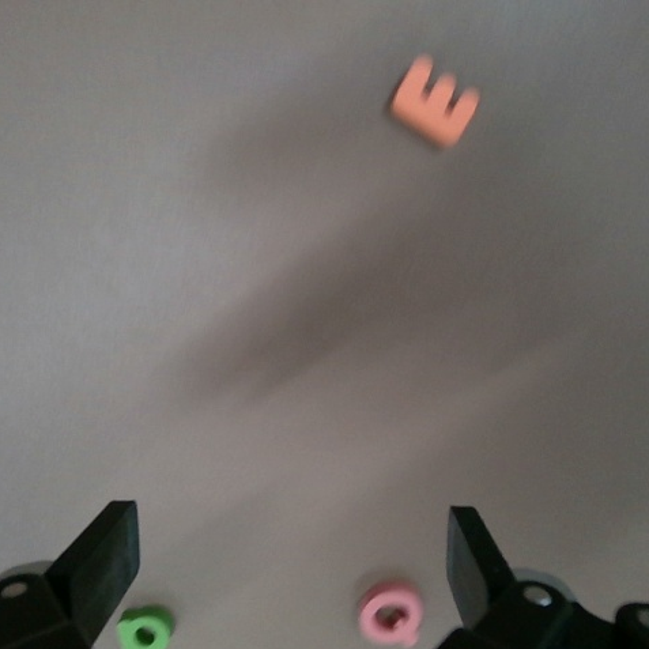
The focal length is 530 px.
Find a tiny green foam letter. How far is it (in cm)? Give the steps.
Position in the image: (143, 627)
Edge pixels: (116, 629), (173, 629)
Span in the image = 173 - 116 = 57 px
True span ≈ 2.8 cm
Depth = focal length × true span / span in the image = 530 × 2.8 / 57 = 26.0 cm
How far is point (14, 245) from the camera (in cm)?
22.1
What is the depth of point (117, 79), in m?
0.21
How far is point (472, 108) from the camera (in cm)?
21.6
